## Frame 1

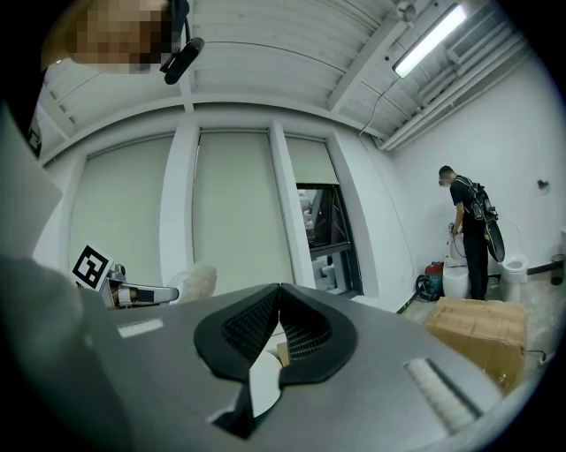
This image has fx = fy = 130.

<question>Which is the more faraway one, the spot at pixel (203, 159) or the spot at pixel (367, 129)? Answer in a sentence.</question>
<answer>The spot at pixel (367, 129) lies farther out.</answer>
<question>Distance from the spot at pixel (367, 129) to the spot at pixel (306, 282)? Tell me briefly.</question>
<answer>Somewhere around 235.8 cm.</answer>
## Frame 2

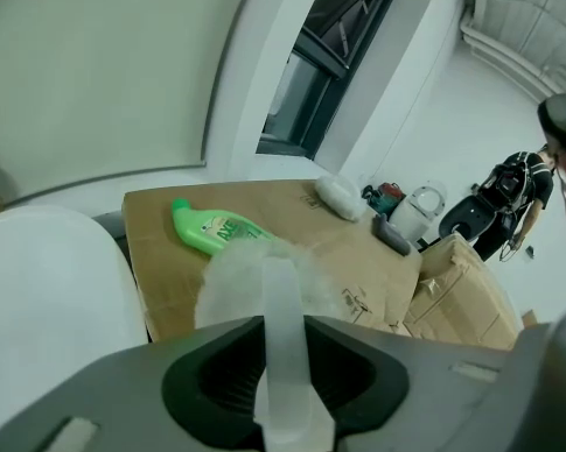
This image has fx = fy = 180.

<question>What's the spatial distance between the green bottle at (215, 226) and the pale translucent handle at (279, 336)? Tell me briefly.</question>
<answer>20.3 cm or so.</answer>
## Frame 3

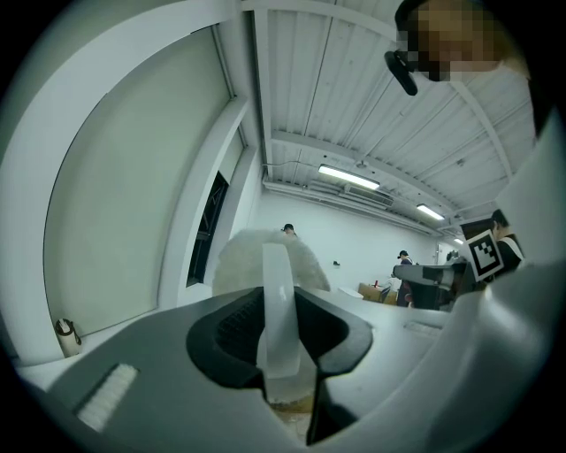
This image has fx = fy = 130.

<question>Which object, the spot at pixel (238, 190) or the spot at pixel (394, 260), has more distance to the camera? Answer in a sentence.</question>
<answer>The spot at pixel (394, 260), it's more distant.</answer>
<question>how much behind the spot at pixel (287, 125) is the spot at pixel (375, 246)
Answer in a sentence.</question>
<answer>My estimate is 156.5 cm.</answer>
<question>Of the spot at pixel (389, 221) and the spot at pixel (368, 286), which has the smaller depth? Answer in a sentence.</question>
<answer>The spot at pixel (368, 286) is the nearer one.</answer>
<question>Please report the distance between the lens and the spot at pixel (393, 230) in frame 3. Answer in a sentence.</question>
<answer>Its depth is about 344.1 cm.</answer>
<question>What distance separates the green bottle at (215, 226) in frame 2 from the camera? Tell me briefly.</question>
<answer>Roughly 25.2 cm from the viewpoint.</answer>
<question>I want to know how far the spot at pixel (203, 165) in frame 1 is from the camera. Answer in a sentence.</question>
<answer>It's 112.8 cm away.</answer>
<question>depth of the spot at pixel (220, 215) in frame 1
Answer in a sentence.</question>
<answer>It's roughly 107.1 cm from the lens.</answer>
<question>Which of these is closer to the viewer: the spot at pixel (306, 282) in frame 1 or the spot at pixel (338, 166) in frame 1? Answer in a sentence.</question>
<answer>It's the spot at pixel (306, 282) in frame 1.</answer>
